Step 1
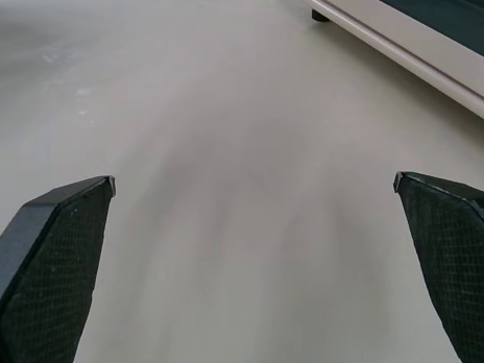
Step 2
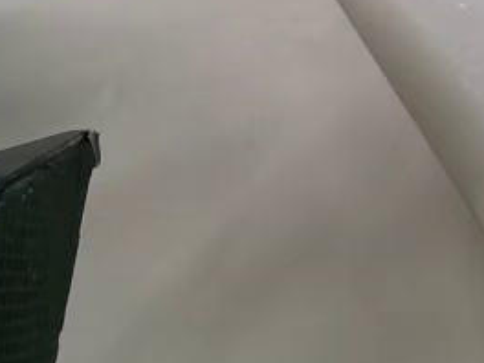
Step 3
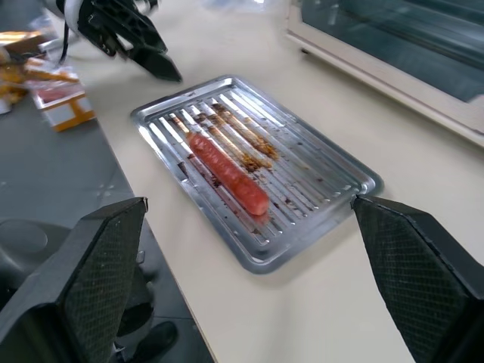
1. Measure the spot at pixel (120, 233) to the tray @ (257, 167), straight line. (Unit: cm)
~21.0 centimetres
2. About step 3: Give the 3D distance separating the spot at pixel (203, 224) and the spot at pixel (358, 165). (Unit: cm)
~15.3 centimetres
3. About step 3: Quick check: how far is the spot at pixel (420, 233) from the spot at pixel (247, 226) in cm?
~17.5 centimetres
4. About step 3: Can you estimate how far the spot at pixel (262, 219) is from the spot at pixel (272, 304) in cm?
~6.7 centimetres
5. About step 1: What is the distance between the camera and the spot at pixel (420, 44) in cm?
~22.3 centimetres
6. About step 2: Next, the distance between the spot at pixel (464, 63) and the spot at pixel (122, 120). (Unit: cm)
~22.7 centimetres
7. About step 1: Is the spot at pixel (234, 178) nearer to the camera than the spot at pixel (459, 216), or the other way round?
the spot at pixel (459, 216)
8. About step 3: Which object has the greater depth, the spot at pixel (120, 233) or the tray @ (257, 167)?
the tray @ (257, 167)
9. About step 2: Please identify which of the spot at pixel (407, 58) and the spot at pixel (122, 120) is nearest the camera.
the spot at pixel (407, 58)
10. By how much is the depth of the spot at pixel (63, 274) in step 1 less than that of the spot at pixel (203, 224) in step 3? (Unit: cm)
17.6 centimetres
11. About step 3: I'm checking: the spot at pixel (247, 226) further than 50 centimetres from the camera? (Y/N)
N
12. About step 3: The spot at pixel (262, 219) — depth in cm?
~24.3 centimetres
